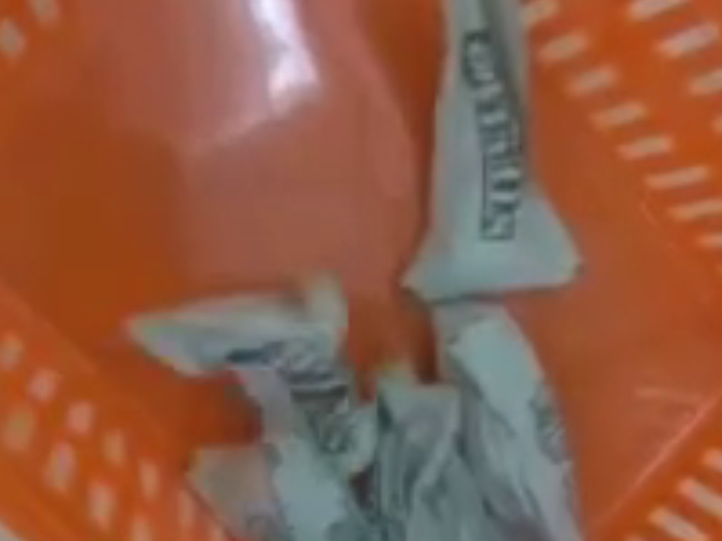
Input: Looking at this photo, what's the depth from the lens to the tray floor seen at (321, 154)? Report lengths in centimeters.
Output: 19.5 cm
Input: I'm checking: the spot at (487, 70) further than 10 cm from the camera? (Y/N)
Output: Y
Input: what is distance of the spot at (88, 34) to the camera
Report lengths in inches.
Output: 7.3 in
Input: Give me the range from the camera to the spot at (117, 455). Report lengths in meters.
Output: 0.170 m
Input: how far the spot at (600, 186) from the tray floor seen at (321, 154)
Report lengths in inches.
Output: 1.9 in
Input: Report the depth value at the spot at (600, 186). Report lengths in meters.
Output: 0.204 m
